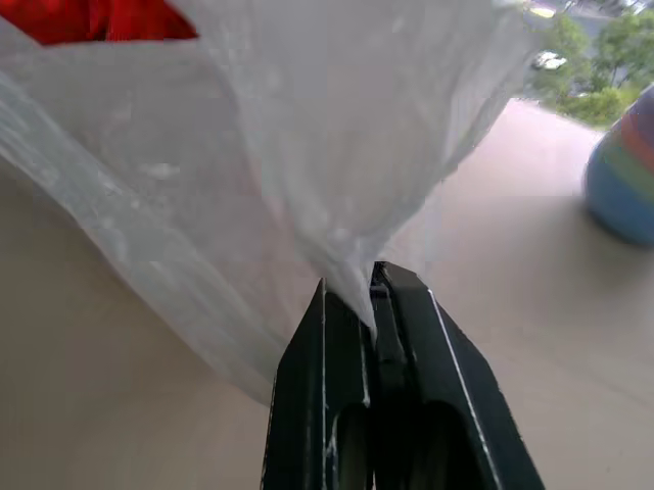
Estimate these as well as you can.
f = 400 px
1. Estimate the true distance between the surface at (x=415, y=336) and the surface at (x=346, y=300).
The straight-line distance between the surface at (x=415, y=336) and the surface at (x=346, y=300) is 1.3 centimeters.
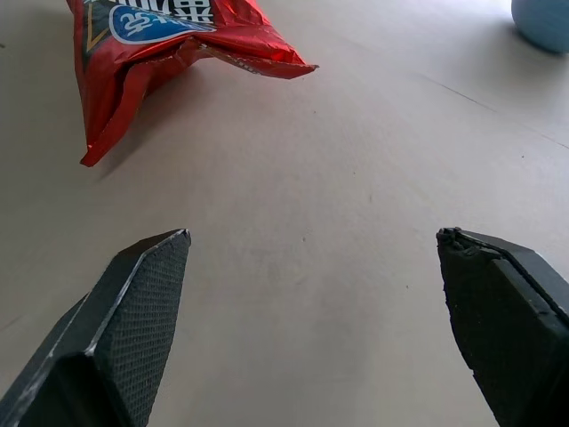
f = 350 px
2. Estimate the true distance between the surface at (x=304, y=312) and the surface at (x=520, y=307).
The straight-line distance between the surface at (x=304, y=312) and the surface at (x=520, y=307) is 8.4 centimeters.
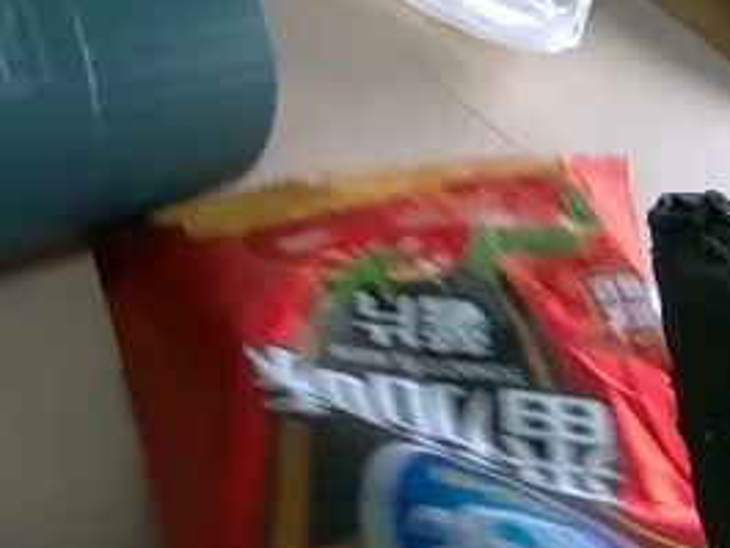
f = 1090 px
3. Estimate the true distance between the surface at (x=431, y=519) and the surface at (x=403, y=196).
The straight-line distance between the surface at (x=431, y=519) and the surface at (x=403, y=196) is 8.6 centimeters.
